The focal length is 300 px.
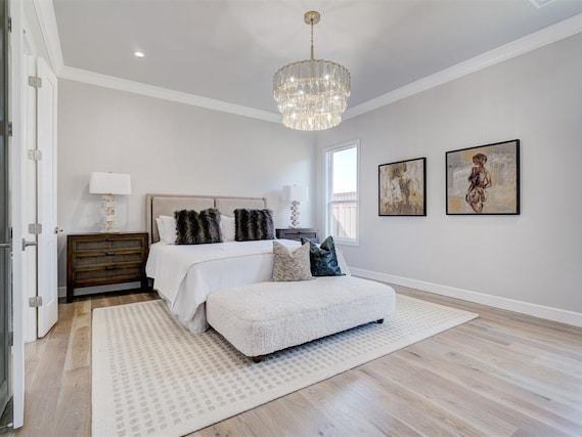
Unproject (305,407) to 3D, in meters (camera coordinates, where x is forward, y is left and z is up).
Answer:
(1.72, -0.08, -1.08)

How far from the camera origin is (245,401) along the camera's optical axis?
1.76m

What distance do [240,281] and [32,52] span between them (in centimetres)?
269

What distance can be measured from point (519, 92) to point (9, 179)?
4527mm

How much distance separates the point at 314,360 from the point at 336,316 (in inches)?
16.3

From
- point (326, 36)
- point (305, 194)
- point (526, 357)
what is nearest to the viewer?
point (526, 357)

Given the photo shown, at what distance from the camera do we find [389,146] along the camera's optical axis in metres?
4.76

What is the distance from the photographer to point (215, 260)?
284 centimetres

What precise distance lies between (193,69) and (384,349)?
391 centimetres

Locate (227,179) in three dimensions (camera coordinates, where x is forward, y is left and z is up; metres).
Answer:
(5.24, 1.09, 0.67)

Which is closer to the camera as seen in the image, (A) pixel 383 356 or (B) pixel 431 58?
(A) pixel 383 356

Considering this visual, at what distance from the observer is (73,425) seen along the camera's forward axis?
1.57m

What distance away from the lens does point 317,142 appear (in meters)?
6.26

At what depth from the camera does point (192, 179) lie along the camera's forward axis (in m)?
4.90

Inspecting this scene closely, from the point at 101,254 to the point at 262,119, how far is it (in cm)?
344

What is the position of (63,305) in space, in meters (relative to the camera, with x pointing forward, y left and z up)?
(3.63, 2.71, -1.04)

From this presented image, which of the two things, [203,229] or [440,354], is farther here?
[203,229]

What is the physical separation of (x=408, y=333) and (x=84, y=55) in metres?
4.73

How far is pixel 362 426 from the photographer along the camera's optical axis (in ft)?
5.15

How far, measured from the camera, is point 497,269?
11.5 ft

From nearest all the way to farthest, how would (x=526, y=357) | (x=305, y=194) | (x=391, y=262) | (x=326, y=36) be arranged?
(x=526, y=357), (x=326, y=36), (x=391, y=262), (x=305, y=194)

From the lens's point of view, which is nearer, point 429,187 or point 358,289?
point 358,289

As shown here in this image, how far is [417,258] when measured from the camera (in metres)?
4.35
